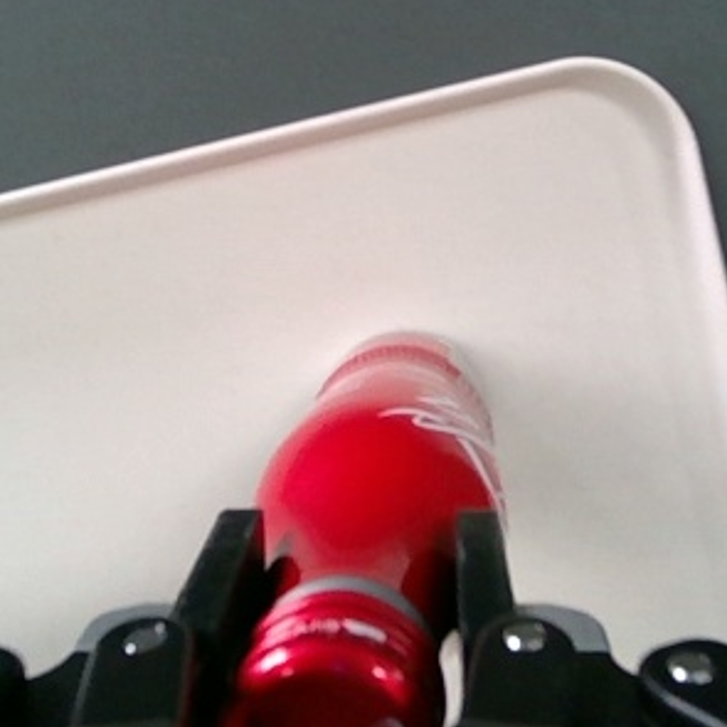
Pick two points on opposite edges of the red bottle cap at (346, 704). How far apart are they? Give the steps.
Actual size: about 2.5 cm
Opposite edges: (232, 704), (442, 704)
Apparent size = 442 - 232 = 210 px
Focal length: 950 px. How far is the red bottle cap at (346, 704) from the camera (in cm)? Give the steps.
Depth = focal length * actual size / apparent size = 950 * 2.5 / 210 = 11.3 cm
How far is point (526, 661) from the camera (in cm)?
10.3
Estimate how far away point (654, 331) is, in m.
0.302
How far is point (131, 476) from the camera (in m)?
0.299
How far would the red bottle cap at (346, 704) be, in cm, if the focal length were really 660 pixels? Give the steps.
Depth = focal length * actual size / apparent size = 660 * 2.5 / 210 = 7.9 cm
